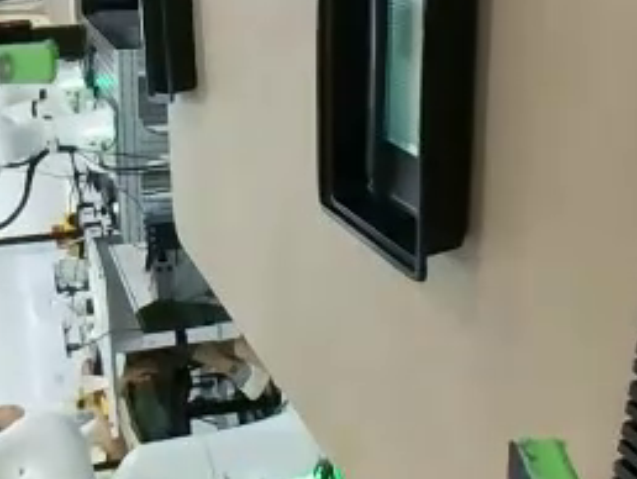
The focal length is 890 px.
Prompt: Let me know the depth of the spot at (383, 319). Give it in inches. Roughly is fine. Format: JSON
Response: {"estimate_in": 21}

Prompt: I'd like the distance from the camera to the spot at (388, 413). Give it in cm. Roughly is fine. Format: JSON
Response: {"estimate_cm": 55}

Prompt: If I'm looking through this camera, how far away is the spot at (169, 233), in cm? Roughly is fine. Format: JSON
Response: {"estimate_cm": 269}

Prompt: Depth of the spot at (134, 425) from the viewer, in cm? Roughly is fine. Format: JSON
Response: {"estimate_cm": 312}

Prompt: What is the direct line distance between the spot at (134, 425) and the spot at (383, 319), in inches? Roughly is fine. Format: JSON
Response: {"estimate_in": 108}

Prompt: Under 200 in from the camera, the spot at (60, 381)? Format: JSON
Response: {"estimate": true}

